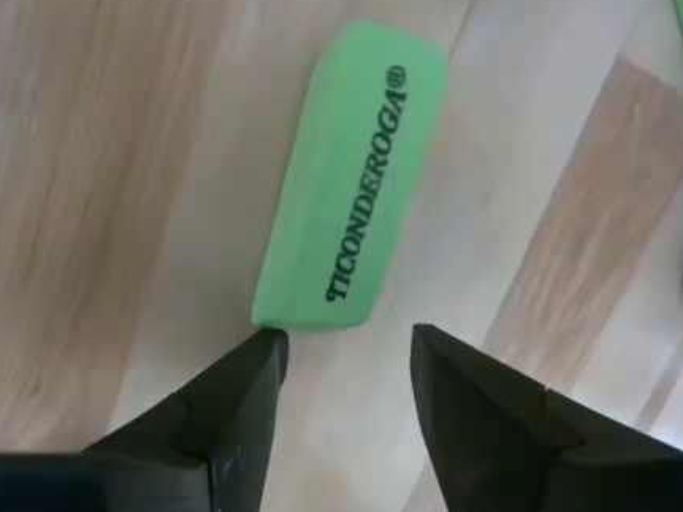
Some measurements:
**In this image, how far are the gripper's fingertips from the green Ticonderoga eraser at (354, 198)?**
~1.3 in

